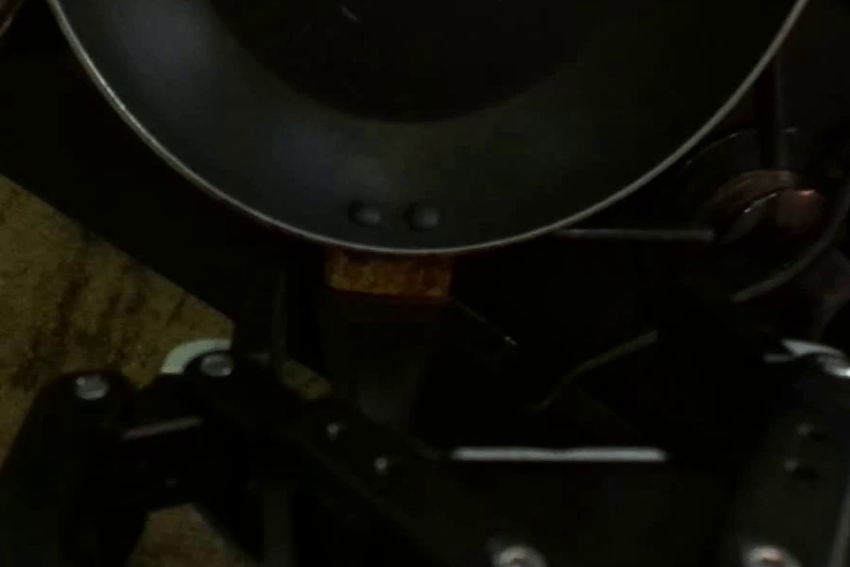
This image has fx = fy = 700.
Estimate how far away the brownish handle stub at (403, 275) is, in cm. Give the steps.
Actual size ≈ 4.0 cm
Opposite edges: (325, 271), (451, 278)
Size in the image = sqrt((451 - 325)^2 + (278 - 271)^2) = 126 px
Distance = focal length * actual size / size in the image = 700 * 4.0 / 126 = 22.2 cm
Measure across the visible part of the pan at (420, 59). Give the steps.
Actual size ≈ 17.7 cm
Opposite edges: (85, 67), (761, 67)
Size in the image = 761 - 85 = 676 px
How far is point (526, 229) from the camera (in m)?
0.199
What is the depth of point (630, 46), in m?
0.213
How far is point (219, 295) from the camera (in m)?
0.311
